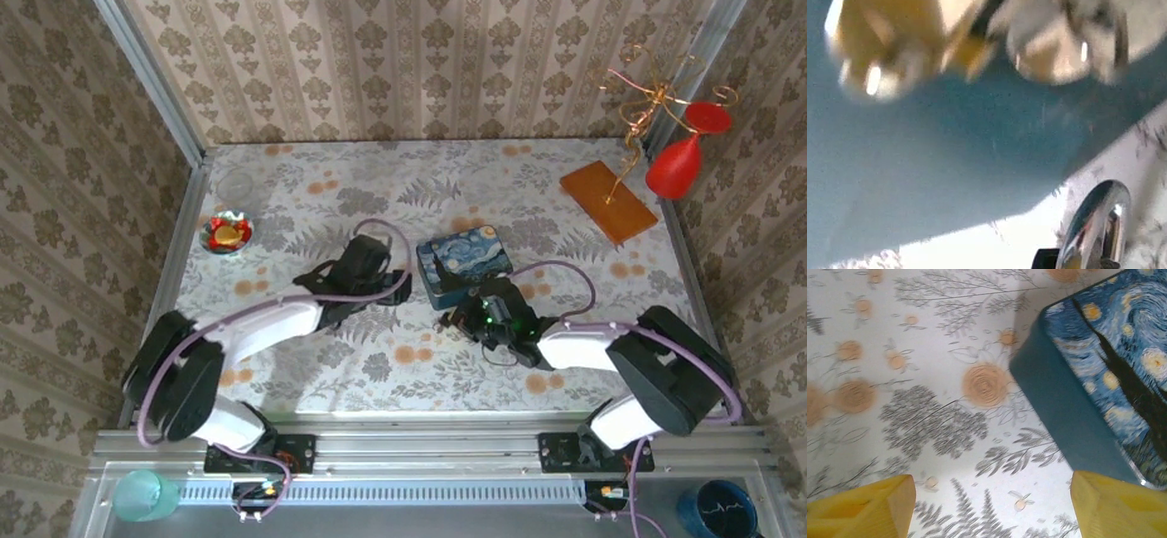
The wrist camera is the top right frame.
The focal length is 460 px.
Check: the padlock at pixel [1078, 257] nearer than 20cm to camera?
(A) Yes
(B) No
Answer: (A)
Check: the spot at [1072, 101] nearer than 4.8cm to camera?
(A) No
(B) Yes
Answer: (A)
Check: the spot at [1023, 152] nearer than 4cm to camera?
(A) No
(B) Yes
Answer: (A)
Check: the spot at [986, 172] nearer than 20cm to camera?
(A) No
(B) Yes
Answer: (B)
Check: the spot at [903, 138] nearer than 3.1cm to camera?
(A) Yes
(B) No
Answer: (B)
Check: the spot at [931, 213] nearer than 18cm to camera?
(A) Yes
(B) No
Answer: (A)
